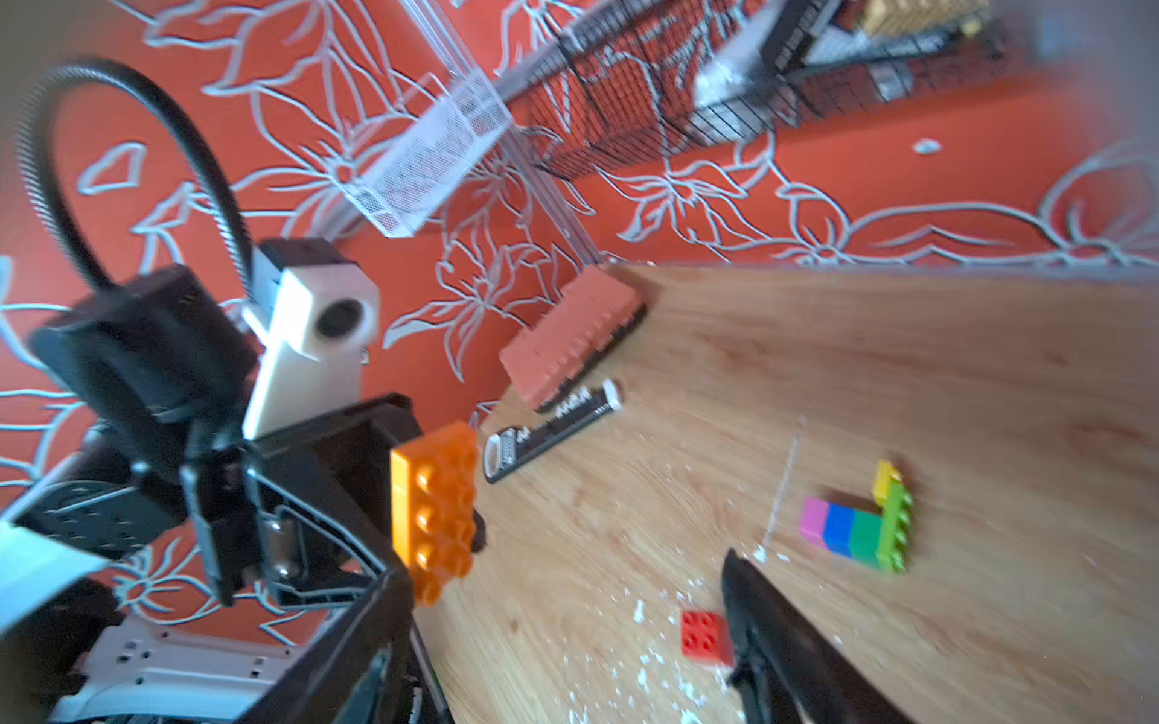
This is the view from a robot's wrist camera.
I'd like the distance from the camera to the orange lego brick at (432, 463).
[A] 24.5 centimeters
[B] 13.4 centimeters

B

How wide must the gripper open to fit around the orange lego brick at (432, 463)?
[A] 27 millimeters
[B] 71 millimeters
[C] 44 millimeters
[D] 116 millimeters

A

